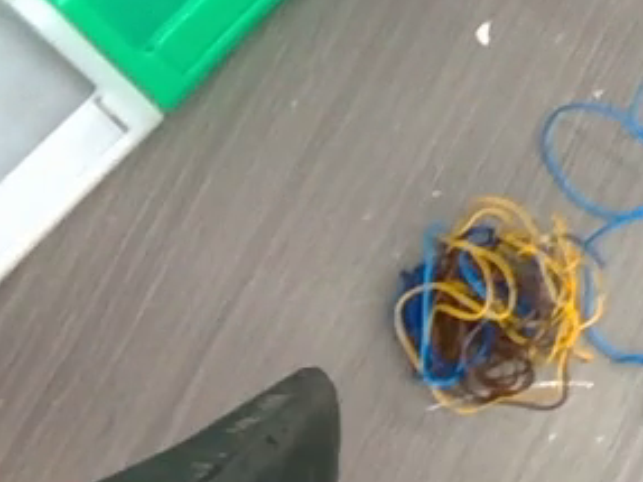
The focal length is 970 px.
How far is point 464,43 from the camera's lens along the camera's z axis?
1.561ft

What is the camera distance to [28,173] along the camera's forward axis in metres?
0.434

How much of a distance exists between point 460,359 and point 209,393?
121 mm

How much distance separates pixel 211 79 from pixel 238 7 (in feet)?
0.147

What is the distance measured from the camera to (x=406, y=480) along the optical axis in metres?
0.450

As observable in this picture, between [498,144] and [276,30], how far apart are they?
4.64 inches

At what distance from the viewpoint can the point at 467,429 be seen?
1.482 feet

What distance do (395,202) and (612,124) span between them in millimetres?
115

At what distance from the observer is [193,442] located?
118 mm

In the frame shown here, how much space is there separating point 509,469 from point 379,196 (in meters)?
0.143

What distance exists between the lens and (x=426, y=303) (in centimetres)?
40.4

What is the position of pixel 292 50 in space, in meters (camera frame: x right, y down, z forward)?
(-0.011, -0.090, 0.480)

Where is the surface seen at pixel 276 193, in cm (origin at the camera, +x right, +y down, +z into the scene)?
(-1.8, -2.2, 47.1)

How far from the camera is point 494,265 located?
1.366 feet

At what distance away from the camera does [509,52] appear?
47.4 cm

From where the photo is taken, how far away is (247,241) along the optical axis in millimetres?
469

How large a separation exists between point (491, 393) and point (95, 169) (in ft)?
0.631

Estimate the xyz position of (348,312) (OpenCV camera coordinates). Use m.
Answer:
(0.014, 0.034, 0.462)
